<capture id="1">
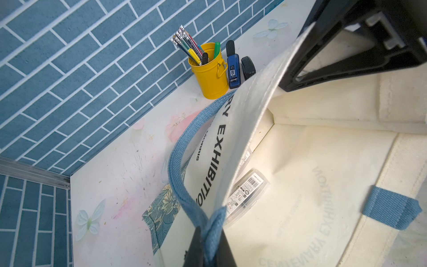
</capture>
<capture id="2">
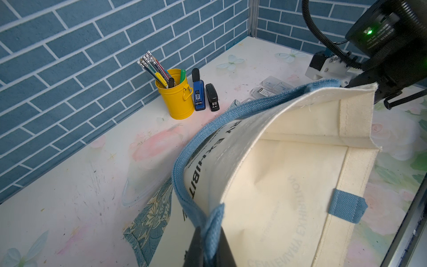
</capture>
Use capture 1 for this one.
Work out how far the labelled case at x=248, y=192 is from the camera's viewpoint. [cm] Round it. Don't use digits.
twenty-nine centimetres
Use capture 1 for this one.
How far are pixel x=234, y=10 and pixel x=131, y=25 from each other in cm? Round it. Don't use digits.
thirty-seven centimetres
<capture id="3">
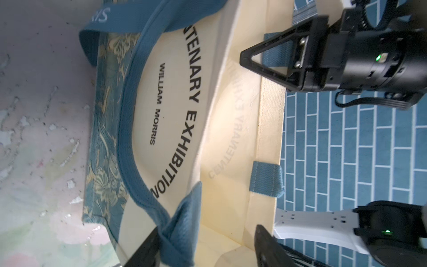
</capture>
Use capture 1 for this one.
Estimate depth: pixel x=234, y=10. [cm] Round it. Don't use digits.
fifty-five centimetres
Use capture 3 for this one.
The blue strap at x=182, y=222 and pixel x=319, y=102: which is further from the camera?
pixel x=319, y=102
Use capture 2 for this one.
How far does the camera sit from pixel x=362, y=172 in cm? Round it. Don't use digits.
twenty centimetres
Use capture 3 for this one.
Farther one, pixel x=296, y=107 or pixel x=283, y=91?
pixel x=296, y=107
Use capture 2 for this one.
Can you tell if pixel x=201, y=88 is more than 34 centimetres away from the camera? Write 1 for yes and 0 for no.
1
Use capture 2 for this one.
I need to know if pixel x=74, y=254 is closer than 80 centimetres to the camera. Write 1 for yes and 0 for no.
1
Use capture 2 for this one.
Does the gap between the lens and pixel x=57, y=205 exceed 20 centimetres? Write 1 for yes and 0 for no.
1
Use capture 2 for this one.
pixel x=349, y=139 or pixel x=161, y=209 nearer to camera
pixel x=349, y=139
